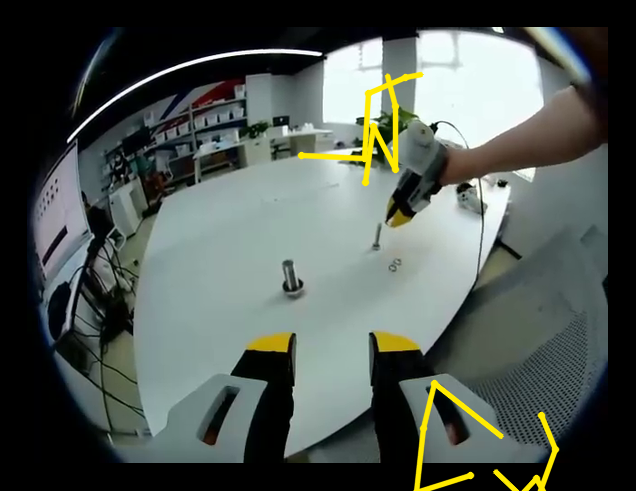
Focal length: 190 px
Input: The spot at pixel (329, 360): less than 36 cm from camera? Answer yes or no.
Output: Yes
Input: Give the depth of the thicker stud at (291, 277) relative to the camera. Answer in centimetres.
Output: 29.3 cm
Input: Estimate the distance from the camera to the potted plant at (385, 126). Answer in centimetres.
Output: 85.2 cm
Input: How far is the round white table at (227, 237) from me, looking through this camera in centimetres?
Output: 45.5 cm
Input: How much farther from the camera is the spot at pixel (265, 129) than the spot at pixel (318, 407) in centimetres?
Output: 247.3 cm
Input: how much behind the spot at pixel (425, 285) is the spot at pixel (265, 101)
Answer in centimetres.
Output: 344.9 cm
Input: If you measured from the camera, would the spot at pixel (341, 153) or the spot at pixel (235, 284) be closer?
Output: The spot at pixel (235, 284)
